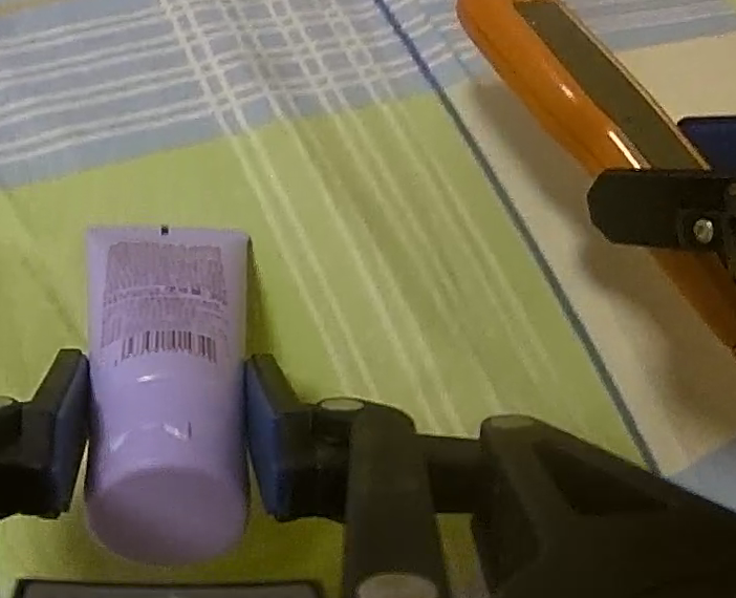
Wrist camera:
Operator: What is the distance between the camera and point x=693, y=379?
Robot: ~234 mm
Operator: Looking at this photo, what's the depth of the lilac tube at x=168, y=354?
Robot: ~144 mm
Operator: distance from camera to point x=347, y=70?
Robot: ~258 mm
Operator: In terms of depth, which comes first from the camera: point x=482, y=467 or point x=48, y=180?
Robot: Point x=482, y=467
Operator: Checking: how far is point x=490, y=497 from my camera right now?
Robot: ~97 mm
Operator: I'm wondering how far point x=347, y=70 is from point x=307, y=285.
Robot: ~83 mm
